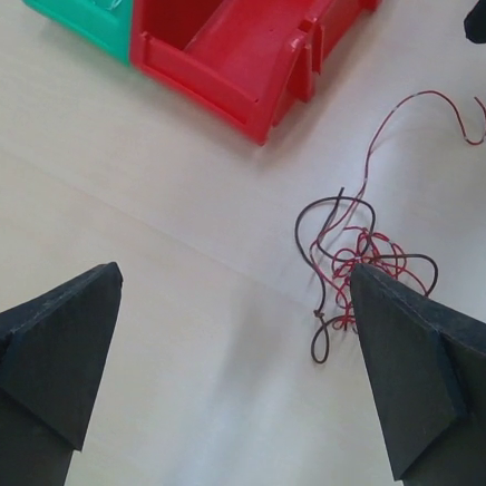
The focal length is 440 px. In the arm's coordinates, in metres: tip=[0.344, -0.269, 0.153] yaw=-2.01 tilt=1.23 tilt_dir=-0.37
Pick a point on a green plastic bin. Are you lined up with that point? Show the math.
Green plastic bin: pixel (94, 6)
Going straight down, the gripper lands at: (284, 318)
Error right in the image ~ -0.124 m
Error up in the image ~ 0.218 m
Image right, in the arm's axes = (cos(yaw), sin(yaw)) = (cos(-2.01), sin(-2.01)) = (-0.425, -0.905)
Image up, in the arm's axes = (-sin(yaw), cos(yaw)) = (0.905, -0.425)
Move = error right * image right + error up * image up = -0.124 * (-0.425, -0.905) + 0.218 * (0.905, -0.425) = (0.250, 0.020) m
New position = tip + move = (0.344, -0.269) + (0.250, 0.020) = (0.594, -0.249) m
Length of the move = sqrt(0.250**2 + 0.020**2) = 0.251 m
Lined up (within 0.02 m)? 0.251 >= 0.02, so no
